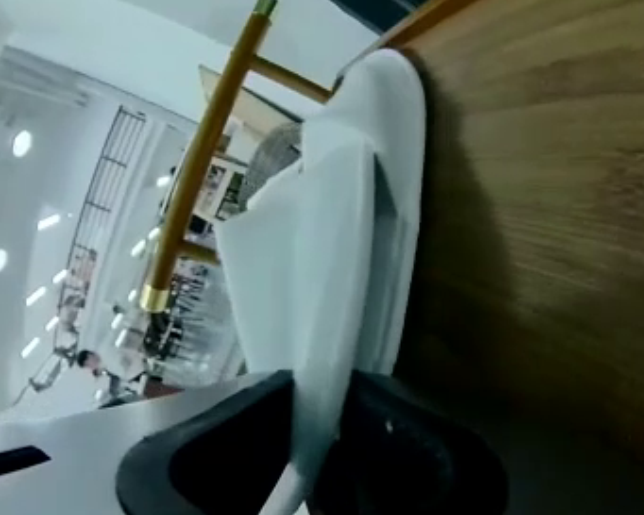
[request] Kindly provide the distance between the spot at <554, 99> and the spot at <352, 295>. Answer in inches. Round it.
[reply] 4in.
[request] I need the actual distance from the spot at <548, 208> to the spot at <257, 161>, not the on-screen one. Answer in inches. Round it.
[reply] 42in.
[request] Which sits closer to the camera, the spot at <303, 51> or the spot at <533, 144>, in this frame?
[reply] The spot at <533, 144>.
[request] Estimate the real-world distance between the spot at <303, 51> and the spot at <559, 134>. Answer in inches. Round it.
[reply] 28in.
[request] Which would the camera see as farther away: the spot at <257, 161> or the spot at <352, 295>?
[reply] The spot at <257, 161>.
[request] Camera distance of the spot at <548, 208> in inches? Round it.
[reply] 3in.
